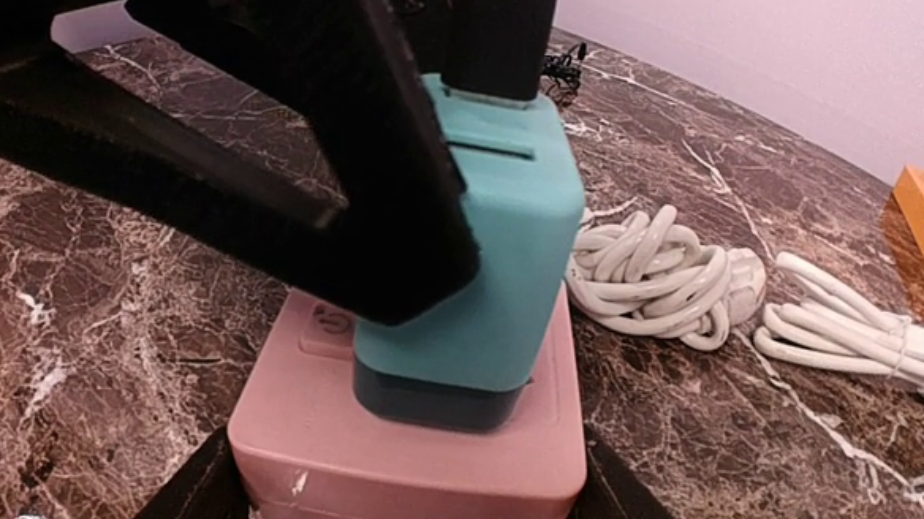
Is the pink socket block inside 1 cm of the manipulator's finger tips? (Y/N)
N
